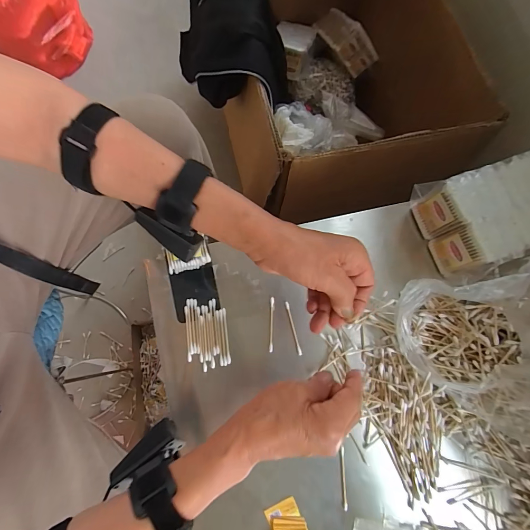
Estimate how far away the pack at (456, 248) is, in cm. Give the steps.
Edges: (433, 261), (478, 244)
True size ≈ 6.3 cm
Apparent size = √((478 - 433)² + (261 - 244)²) = 48 px
Focal length ≈ 310 px
Distance from the camera = focal length · true size / apparent size = 310 · 6.3 / 48 = 40.7 cm
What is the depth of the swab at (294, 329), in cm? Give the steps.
Edges: (285, 301), (300, 356)
True size ≈ 7.7 cm
Apparent size = √((300 - 285)² + (356 - 301)²) = 57 px
Distance from the camera = focal length · true size / apparent size = 310 · 7.7 / 57 = 41.9 cm
